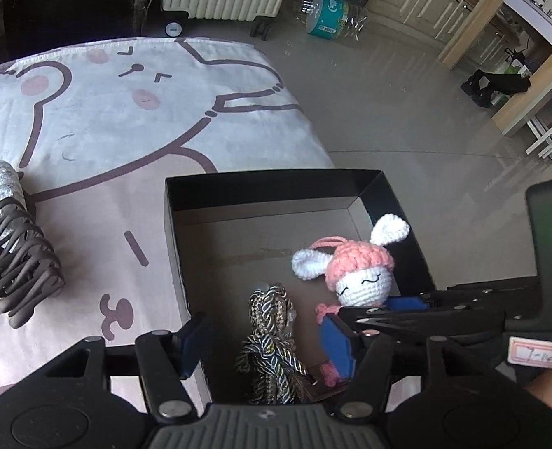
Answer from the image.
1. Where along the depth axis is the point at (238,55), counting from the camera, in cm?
43.4 centimetres
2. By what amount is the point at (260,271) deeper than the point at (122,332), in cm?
6.1 centimetres
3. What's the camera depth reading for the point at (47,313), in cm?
18.4 centimetres
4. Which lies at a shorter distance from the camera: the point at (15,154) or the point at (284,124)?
the point at (15,154)
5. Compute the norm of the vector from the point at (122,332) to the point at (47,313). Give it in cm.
6.7 centimetres
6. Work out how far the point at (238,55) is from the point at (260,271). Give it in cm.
35.9 centimetres
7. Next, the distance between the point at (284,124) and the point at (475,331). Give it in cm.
32.5 centimetres
